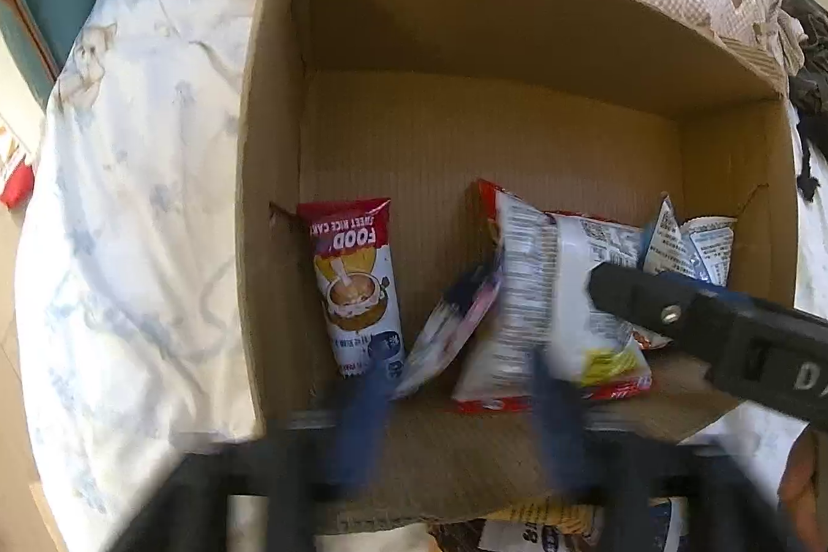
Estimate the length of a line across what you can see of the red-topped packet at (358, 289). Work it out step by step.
Actual span ≈ 3.6 cm
Edges: (320, 293), (395, 286)
Span in the image = √((395 − 320)² + (293 − 286)²) = 75 px
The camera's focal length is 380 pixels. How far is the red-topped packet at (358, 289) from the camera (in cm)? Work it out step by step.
Distance from the camera = focal length × actual span / span in the image = 380 × 3.6 / 75 = 18.2 cm
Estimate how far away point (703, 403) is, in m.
0.15
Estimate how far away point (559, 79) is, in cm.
19.6
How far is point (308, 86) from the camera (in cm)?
16.7
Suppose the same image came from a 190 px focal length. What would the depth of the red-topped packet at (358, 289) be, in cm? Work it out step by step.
Distance from the camera = focal length × actual span / span in the image = 190 × 3.6 / 75 = 9.1 cm
